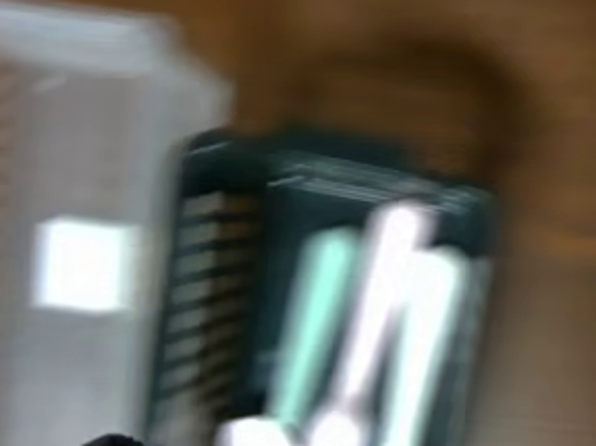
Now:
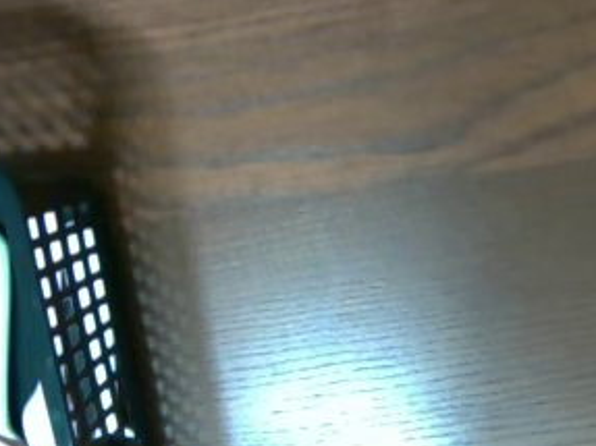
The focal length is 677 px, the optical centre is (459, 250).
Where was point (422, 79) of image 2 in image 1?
out of view
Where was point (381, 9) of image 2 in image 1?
out of view
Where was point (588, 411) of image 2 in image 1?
out of view
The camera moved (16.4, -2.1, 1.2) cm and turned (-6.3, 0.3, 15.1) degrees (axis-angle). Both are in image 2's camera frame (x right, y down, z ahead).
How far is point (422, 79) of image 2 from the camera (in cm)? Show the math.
In image 1: out of view, so can't triangulate
Estimated depth ≈ 31.7 cm
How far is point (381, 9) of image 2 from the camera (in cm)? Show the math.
In image 1: out of view, so can't triangulate
Estimated depth ≈ 31.0 cm
